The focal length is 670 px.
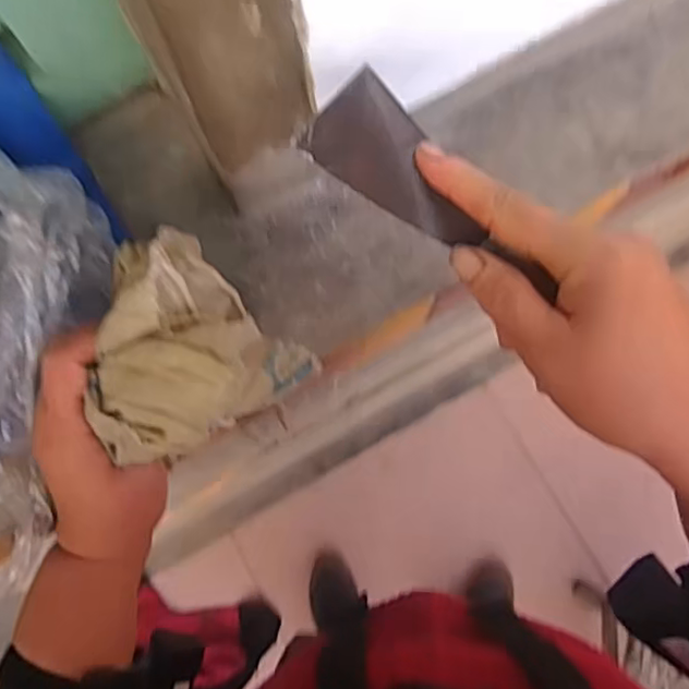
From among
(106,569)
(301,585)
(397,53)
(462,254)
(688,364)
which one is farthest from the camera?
(301,585)

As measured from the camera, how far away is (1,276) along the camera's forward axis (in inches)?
13.44

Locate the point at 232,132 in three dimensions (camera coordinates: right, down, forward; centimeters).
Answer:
(-5.8, -10.9, 34.3)

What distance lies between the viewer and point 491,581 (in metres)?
1.395

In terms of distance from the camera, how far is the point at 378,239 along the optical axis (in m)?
0.434

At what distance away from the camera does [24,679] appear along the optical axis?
34.4cm

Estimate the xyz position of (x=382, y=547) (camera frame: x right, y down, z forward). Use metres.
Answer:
(0.082, 0.446, 1.458)

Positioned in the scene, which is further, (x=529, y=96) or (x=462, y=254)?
(x=529, y=96)

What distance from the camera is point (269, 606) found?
4.560 ft

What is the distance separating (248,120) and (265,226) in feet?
0.333

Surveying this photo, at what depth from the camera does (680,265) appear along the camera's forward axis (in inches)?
61.71

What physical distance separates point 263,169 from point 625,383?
0.282 m

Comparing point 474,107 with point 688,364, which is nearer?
point 688,364

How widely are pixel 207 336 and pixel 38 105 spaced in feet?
0.684

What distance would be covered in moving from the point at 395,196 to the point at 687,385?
0.137 meters

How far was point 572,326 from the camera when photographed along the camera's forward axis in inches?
9.74

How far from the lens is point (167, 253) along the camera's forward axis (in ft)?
1.077

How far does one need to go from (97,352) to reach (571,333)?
0.225 m

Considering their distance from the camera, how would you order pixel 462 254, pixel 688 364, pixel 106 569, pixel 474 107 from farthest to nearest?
pixel 474 107, pixel 106 569, pixel 462 254, pixel 688 364

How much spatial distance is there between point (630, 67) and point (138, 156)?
1.137 ft

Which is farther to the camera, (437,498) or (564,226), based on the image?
(437,498)

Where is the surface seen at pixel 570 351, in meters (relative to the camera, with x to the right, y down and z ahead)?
(0.084, 0.003, 0.248)

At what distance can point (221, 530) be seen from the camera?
145.5 centimetres
